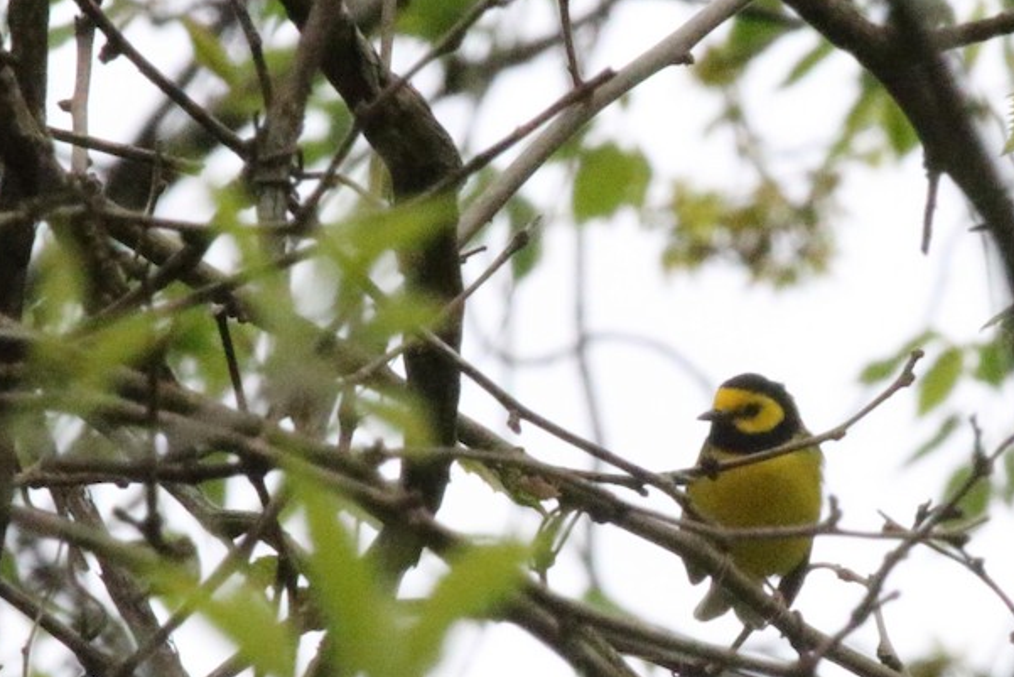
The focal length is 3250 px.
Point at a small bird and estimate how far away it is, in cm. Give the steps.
Location: (756, 488)
Endpoints: (755, 373), (758, 622)
Size in pixels = √((758 - 755)² + (622 - 373)²) = 249 px
Physical size ≈ 10.3 cm
Distance from the camera = focal length · physical size / size in pixels = 3250 · 10.3 / 249 = 134.4 cm
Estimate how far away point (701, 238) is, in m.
1.392
